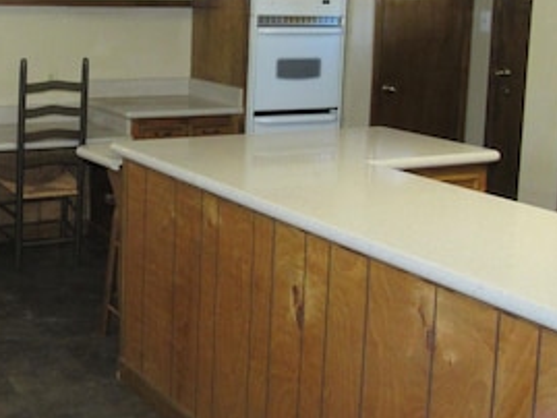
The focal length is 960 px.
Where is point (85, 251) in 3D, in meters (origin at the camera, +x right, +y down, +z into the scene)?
(-1.07, 0.24, 5.27)

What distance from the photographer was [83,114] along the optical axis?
486 cm

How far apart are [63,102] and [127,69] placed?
18.0 inches

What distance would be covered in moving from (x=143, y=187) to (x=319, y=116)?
257cm

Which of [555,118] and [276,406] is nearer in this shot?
[276,406]

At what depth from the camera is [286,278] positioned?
100 inches

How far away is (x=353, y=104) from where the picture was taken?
5.74 meters

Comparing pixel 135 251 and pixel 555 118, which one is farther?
pixel 555 118

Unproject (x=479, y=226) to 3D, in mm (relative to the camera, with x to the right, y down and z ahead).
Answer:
(468, 38, 2375)

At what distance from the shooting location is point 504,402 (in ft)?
6.46

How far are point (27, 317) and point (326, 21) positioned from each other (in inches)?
96.4

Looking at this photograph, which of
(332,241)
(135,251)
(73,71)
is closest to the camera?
(332,241)

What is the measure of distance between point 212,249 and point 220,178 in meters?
0.22

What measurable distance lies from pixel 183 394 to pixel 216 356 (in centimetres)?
28

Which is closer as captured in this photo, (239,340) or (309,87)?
(239,340)

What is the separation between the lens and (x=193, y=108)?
5286 millimetres

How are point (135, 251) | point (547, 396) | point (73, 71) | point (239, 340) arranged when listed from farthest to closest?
point (73, 71) > point (135, 251) > point (239, 340) > point (547, 396)

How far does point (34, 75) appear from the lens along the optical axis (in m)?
5.34

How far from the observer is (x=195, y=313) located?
3.00 m

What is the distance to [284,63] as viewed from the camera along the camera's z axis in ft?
17.7

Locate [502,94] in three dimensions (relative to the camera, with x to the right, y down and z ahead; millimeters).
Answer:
(1334, -703, 6022)

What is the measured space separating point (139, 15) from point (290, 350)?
11.6 ft

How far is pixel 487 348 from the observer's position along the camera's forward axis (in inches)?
78.2
